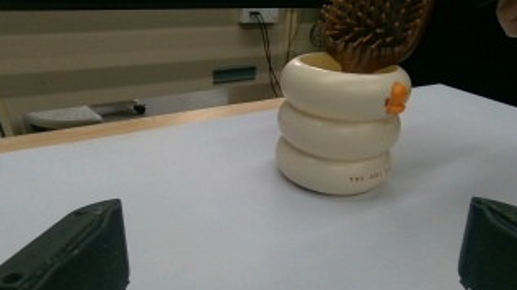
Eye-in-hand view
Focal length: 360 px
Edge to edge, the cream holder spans 9.7cm.
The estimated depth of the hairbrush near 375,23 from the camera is 26.8cm.
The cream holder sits 26.3cm from the camera.
